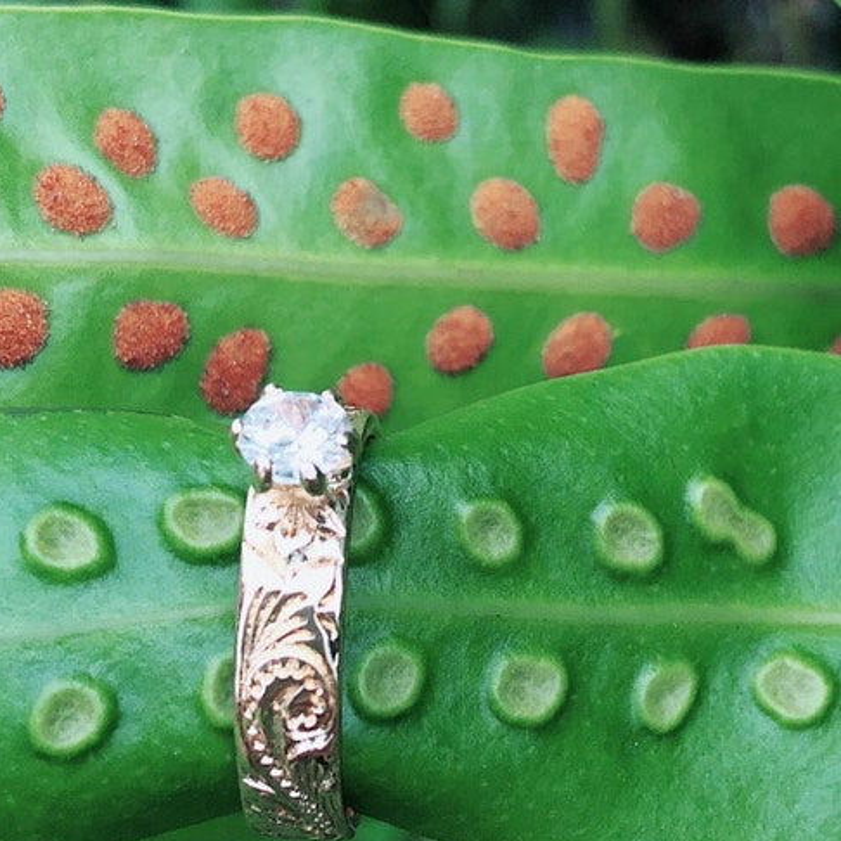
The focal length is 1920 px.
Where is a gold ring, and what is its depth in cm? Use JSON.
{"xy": [295, 611], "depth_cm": 9.8}
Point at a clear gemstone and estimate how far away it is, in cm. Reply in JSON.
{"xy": [295, 435], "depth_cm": 9.9}
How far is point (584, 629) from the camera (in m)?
0.107
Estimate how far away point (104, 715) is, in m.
0.100
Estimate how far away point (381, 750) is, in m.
0.104
